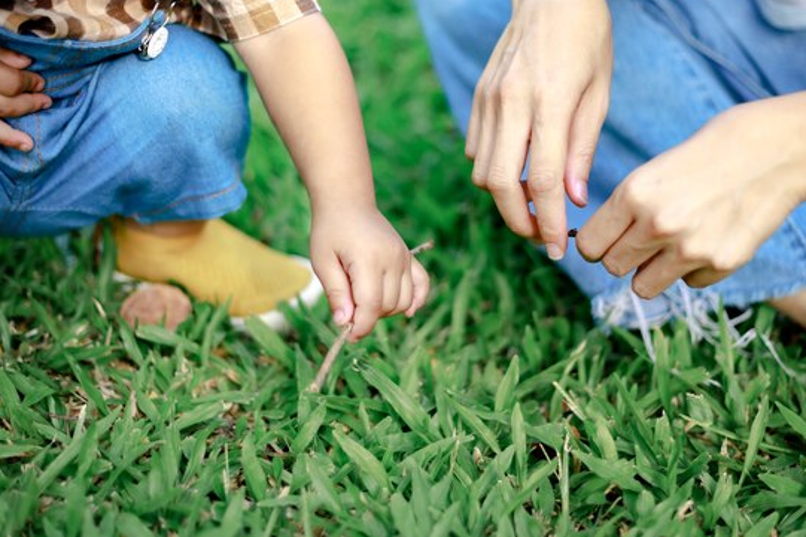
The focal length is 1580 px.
1. How wide does the yellow shoe measure?
(1) 1 in
(2) 2 in
2
2. Guess the length of the yellow shoe.
(1) 5 in
(2) 8 in
1
3. What's the depth to the yellow shoe?
(1) 27 in
(2) 83 in
(3) 58 in
(4) 40 in
4
